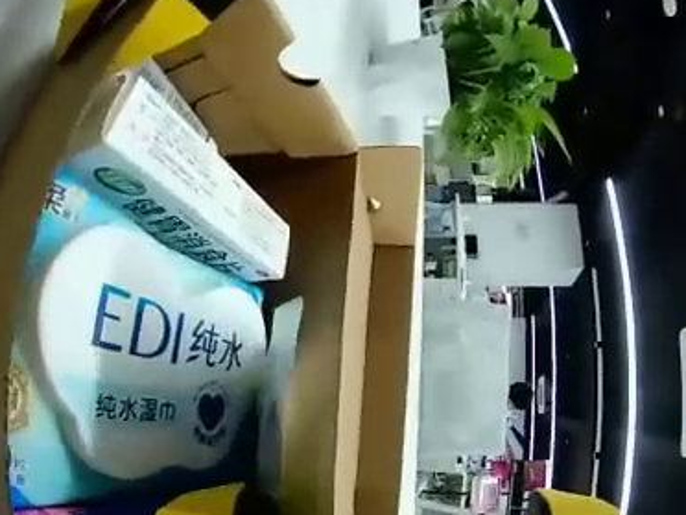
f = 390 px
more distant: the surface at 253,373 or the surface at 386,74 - the surface at 386,74
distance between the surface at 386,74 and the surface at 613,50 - 14.2 ft
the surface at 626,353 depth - 10.7 ft
